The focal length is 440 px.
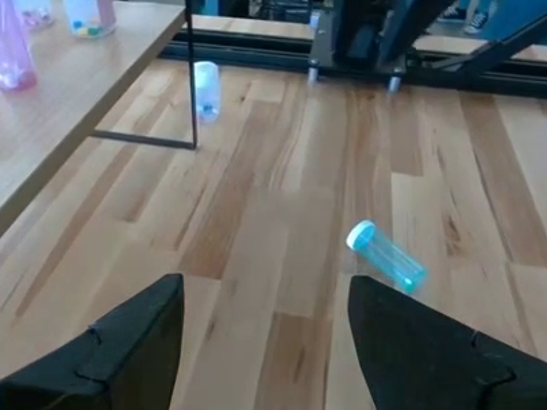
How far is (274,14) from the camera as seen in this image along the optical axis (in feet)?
7.89

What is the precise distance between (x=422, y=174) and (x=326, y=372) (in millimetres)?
244

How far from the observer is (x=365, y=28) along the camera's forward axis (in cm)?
56.8

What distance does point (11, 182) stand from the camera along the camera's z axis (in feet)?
0.63

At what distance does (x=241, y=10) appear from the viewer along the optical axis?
85.44 inches

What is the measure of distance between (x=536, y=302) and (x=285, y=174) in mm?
235

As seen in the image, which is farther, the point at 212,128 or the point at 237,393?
the point at 212,128

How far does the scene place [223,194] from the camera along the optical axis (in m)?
0.41

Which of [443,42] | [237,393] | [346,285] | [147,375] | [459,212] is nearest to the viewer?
[147,375]

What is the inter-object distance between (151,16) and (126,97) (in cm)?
20.6

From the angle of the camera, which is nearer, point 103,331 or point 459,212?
point 103,331

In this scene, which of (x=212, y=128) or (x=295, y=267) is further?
(x=212, y=128)

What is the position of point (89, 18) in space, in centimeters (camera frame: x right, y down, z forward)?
(-13.3, -13.5, 30.8)

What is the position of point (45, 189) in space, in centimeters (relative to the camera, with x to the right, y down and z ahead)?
(-22.0, -1.5, 40.2)

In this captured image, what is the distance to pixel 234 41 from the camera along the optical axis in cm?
64.4

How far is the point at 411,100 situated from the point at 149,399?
0.56 meters

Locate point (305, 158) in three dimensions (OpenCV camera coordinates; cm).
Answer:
(3.2, -4.8, 46.3)

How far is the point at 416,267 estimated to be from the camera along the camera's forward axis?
0.34 meters

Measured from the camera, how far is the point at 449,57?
0.61 meters

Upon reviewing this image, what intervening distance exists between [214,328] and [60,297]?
12.0 cm

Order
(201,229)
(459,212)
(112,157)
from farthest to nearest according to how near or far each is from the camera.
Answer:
(112,157), (459,212), (201,229)

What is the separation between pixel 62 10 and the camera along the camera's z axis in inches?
14.10

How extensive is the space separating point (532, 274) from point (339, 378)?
189 mm
